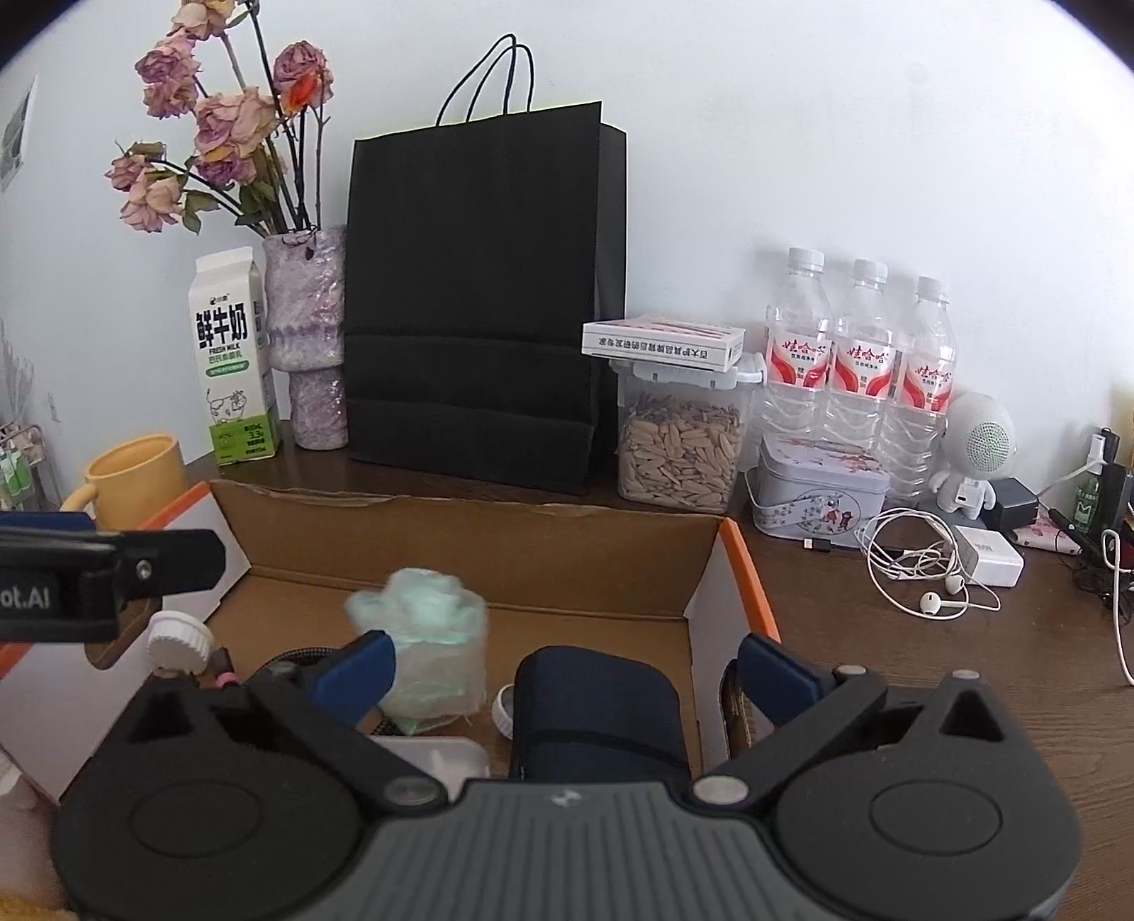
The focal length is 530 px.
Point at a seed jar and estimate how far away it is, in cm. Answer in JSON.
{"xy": [680, 438], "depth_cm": 40.0}
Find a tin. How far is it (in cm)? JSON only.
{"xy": [813, 497], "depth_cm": 37.1}
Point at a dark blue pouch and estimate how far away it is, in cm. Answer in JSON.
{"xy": [599, 708], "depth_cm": 19.0}
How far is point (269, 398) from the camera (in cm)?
50.2
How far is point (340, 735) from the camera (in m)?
0.066
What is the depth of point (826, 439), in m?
0.430
